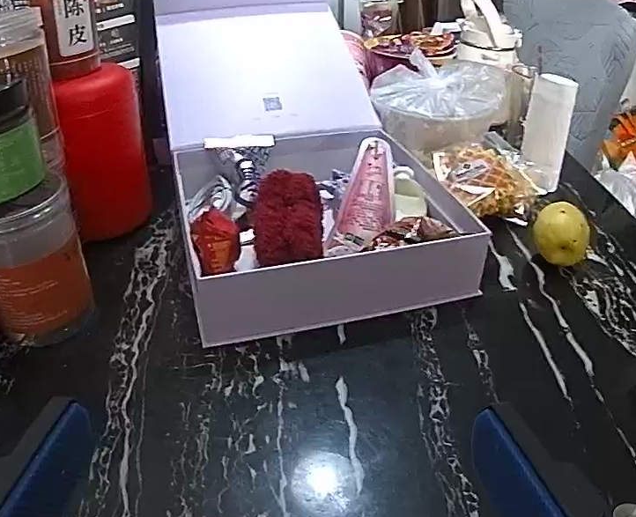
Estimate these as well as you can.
Looking at point (55, 430) and point (434, 48), the camera sits closer to point (55, 430).
As for point (243, 152) and point (595, 106), the farther away is point (595, 106).
The camera is separated from point (364, 434) by 314 millimetres.
The range from the camera to point (462, 148) is 538 millimetres.
The range from the camera to point (23, 311) is 342 millimetres.
distance from point (23, 311) to point (595, 106) is roughly 832 millimetres
